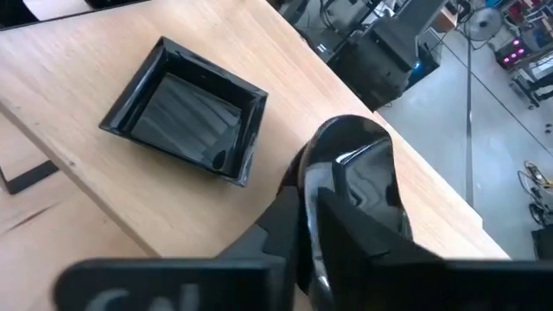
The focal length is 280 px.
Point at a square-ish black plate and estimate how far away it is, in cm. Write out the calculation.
Pixel: (187, 109)
Edge pixels: (130, 82), (256, 133)
Size in pixels = √((256 - 130)² + (133 - 82)²) = 136 px
True size ≈ 6.1 cm
Depth = focal length × true size / size in pixels = 280 × 6.1 / 136 = 12.6 cm
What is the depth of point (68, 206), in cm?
22.4
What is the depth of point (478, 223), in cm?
25.2
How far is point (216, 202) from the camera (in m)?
0.133
